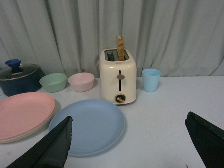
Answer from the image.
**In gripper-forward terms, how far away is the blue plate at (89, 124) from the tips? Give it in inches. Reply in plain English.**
The blue plate at (89, 124): 9.7 in.

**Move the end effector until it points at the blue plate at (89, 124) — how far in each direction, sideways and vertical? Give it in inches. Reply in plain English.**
Shift 3.2 in left and 10.2 in down.

